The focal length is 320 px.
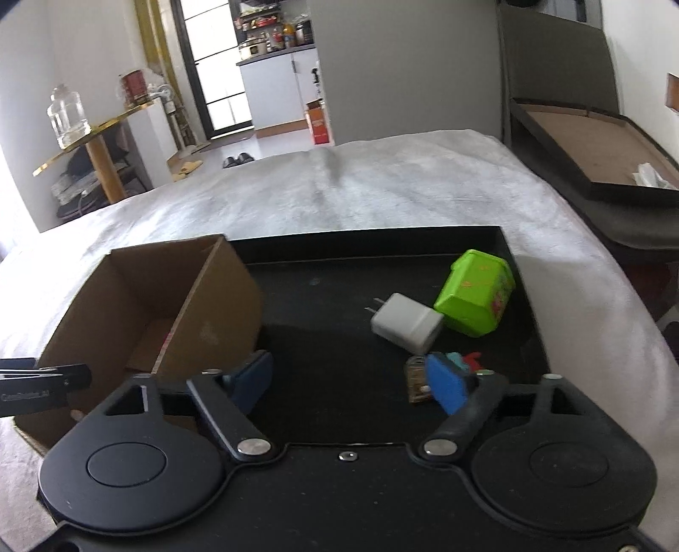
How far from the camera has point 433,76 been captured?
1199mm

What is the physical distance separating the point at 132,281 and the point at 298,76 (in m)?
2.455

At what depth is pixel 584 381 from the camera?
172 millimetres

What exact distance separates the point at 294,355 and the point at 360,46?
139.2cm

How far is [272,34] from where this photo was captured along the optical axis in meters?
2.029

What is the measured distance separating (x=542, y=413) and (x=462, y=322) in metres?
0.158

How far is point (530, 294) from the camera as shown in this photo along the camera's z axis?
24.2cm

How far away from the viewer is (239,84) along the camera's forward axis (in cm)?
249.3

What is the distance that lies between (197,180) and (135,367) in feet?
1.744

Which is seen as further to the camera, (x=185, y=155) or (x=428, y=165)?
(x=185, y=155)

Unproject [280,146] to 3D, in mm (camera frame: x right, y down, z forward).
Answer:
(-494, -962, 2138)

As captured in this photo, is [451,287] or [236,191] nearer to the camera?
[451,287]

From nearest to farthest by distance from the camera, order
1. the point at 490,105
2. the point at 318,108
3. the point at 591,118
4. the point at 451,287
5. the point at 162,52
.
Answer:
the point at 451,287 < the point at 591,118 < the point at 490,105 < the point at 318,108 < the point at 162,52

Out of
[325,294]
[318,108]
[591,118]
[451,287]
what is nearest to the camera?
[451,287]

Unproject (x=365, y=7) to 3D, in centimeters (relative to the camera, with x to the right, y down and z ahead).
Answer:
(7.6, -116.4, 98.5)

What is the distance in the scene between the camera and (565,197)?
0.399 m

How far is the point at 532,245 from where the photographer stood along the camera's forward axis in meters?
0.291

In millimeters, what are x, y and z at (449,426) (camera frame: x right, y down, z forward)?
(23, 33, 63)

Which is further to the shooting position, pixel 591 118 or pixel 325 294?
pixel 591 118

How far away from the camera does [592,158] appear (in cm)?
41.9

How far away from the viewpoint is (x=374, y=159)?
523mm

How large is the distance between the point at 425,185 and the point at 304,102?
2.300 m

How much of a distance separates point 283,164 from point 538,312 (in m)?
0.523
